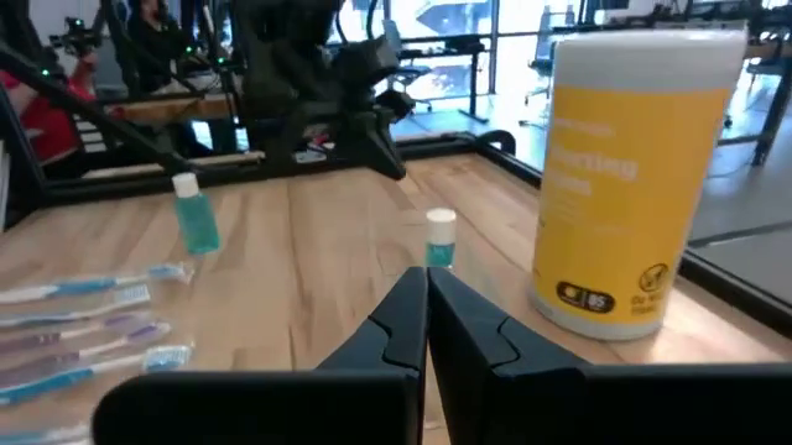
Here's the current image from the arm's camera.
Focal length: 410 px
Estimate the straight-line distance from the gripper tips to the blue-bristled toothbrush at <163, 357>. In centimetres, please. Roughly 28.3 centimetres.
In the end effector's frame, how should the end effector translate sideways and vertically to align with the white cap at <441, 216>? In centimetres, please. Right by 2.3 centimetres, down by 4.5 centimetres.
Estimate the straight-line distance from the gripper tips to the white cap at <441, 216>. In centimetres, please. Roughly 18.5 centimetres.
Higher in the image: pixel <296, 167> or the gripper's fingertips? Pixel <296, 167>.
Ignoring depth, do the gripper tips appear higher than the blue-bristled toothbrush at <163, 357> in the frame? Yes.
